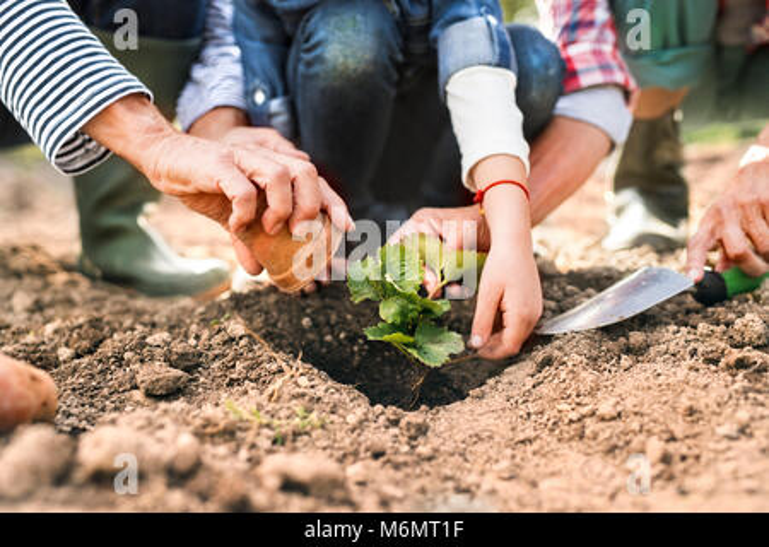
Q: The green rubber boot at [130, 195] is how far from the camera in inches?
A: 42.9 inches.
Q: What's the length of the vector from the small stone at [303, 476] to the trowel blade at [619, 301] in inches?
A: 12.3 inches.
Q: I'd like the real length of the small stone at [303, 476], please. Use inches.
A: 2.2 inches.
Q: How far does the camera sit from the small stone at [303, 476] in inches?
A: 24.3 inches.
